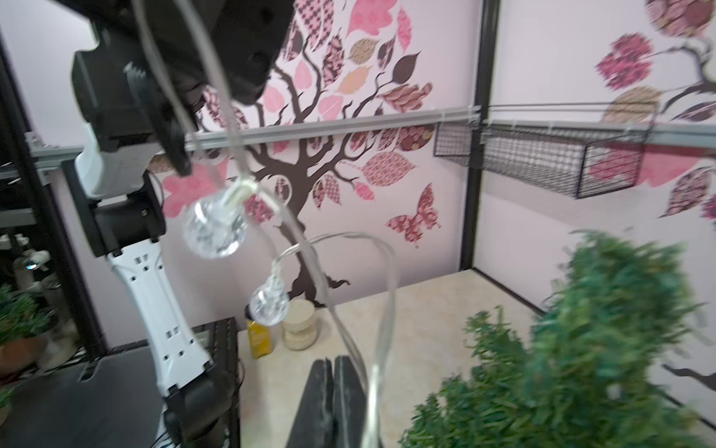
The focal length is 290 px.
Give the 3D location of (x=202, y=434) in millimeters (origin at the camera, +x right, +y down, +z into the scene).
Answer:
(-213, 266, 388)

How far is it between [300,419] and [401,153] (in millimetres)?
772

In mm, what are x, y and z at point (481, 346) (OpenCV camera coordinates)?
(99, 92, 250)

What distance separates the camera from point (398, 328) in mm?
722

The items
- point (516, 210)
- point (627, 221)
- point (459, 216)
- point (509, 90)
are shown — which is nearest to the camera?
point (627, 221)

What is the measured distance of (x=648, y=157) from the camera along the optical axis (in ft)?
1.837

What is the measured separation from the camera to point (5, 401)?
447 millimetres

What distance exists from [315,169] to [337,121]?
0.122m

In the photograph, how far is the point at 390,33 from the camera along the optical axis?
2.244 feet

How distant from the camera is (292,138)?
0.639 meters

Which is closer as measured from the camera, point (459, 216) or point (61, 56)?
point (61, 56)

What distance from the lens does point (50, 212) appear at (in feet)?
1.633

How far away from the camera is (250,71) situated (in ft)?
0.395

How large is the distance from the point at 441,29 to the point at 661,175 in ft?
1.729

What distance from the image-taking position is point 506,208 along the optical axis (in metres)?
0.840

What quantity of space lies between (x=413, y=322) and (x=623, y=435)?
59.0cm

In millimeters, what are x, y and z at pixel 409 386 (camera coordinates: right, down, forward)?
(95, 289, 579)

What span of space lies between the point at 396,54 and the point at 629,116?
0.472 meters

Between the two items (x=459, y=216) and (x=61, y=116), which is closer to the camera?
(x=61, y=116)

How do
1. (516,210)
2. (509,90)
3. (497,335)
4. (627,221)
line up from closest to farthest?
1. (497,335)
2. (627,221)
3. (509,90)
4. (516,210)

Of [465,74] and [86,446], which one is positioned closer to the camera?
[86,446]

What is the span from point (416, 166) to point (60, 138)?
79.9cm

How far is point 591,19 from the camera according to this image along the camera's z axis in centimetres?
58.0
